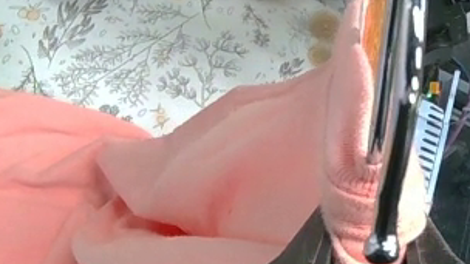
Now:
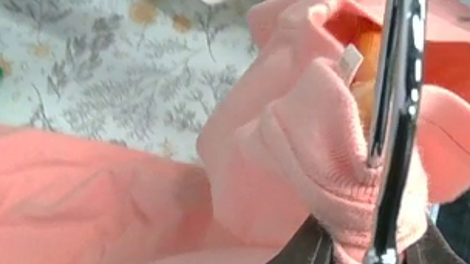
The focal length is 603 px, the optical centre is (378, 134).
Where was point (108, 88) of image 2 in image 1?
[101, 53]
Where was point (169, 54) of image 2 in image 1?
[163, 20]
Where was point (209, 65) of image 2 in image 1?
[204, 32]
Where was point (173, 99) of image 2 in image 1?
[167, 65]
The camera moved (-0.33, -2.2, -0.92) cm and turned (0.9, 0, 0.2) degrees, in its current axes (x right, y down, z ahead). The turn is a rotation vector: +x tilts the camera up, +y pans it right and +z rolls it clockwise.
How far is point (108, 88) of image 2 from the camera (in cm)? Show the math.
Same point in image 1: (101, 53)
Lens distortion: small
Corrected for the turn = (101, 53) rotated by (-0.9, 0, -0.2) degrees = (101, 64)
Parallax in y = 64 - 88 = -24 px
Pixels from centre = 64 - 134 = -70 px
Depth = (focal length * move down - pixels from centre * move ahead) / parallax = (603 * (-2.2) - (-70) * (-0.92)) / (-24) = (-1326.6 - 64.4) / (-24) = -1391 / (-24) = 58.0 cm
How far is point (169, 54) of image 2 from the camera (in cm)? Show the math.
Same point in image 1: (163, 20)
Lens distortion: small
Corrected for the turn = (163, 20) rotated by (-0.9, 0, -0.2) degrees = (163, 31)
Parallax in y = 31 - 54 = -23 px
Pixels from centre = 31 - 134 = -103 px
Depth = (focal length * move down - pixels from centre * move ahead) / parallax = (603 * (-2.2) - (-103) * (-0.92)) / (-23) = (-1326.6 - 94.76) / (-23) = -1421.36 / (-23) = 61.8 cm
